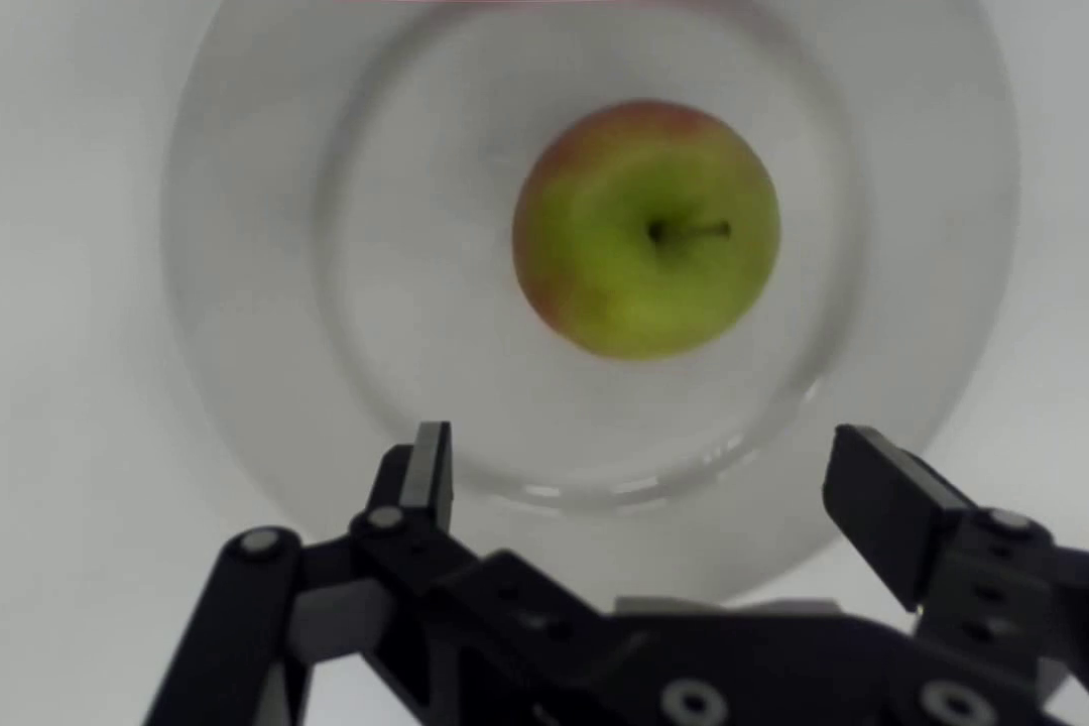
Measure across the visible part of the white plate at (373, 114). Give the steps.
Real size: about 25.3 cm
Edge pixels: (173, 300), (997, 300)
Apparent size = 997 - 173 = 824 px
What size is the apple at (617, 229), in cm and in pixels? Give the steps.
Real size: about 7.3 cm
Edge pixels: (512, 229), (778, 229)
Apparent size = 778 - 512 = 266 px
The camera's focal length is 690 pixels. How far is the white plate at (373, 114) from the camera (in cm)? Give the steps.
Distance from the camera = focal length * real size / apparent size = 690 * 25.3 / 824 = 21.2 cm
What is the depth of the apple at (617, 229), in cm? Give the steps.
Distance from the camera = focal length * real size / apparent size = 690 * 7.3 / 266 = 18.9 cm
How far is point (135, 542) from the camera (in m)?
0.246
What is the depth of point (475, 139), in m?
0.211
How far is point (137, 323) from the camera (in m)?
0.226
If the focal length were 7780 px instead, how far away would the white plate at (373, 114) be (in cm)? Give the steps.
Distance from the camera = focal length * real size / apparent size = 7780 * 25.3 / 824 = 238.9 cm
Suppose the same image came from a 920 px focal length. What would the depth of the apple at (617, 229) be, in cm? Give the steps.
Distance from the camera = focal length * real size / apparent size = 920 * 7.3 / 266 = 25.2 cm
